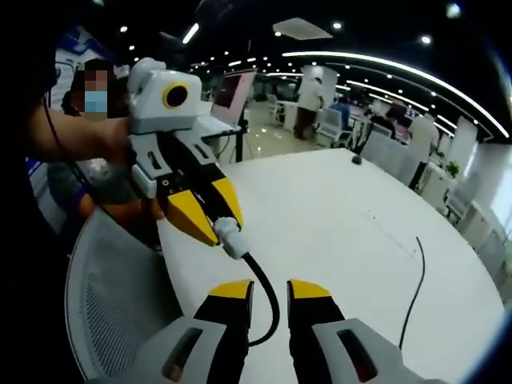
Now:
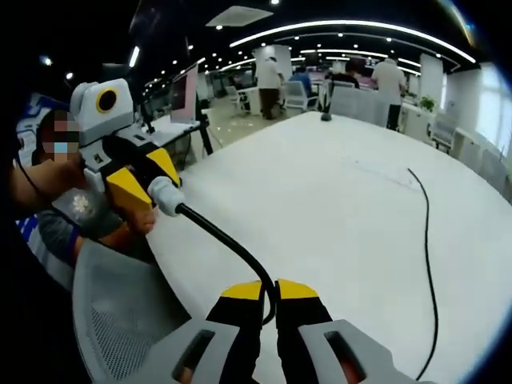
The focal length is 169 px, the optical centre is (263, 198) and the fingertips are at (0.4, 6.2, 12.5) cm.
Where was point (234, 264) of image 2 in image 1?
[237, 271]
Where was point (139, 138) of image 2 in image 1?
[201, 152]
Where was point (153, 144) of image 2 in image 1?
[216, 167]
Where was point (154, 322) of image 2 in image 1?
[145, 309]
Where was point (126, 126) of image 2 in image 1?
[187, 128]
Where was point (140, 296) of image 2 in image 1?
[138, 282]
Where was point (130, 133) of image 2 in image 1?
[189, 138]
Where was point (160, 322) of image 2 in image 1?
[151, 311]
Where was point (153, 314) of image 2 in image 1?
[145, 302]
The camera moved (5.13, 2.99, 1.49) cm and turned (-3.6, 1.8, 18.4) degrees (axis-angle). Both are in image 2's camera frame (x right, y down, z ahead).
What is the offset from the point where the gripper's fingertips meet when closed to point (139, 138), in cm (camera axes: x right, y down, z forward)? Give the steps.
Match in image 1: (201, 152)
Lens distortion: too large to triangulate
Depth by eye ≈ 13.8 cm
Right of the camera ≈ -13.4 cm
Down from the camera ≈ -6.5 cm
From the fingertips = (right, down, depth) − fingertips = (-13.4, -6.5, 13.8) − (0.4, 6.2, 12.5) = (-13.8, -12.7, 1.3) cm
Is that point where the fingertips would close? no
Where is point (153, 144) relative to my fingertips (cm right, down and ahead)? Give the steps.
Match in image 1: (216, 167)
Lens distortion: too large to triangulate
Depth by eye ≈ 13.7 cm
Right of the camera ≈ -11.1 cm
Down from the camera ≈ -5.5 cm
From the fingertips = (right, down, depth) − fingertips = (-11.1, -5.5, 13.7) − (0.4, 6.2, 12.5) = (-11.5, -11.7, 1.2) cm
Is that point where the fingertips would close? no
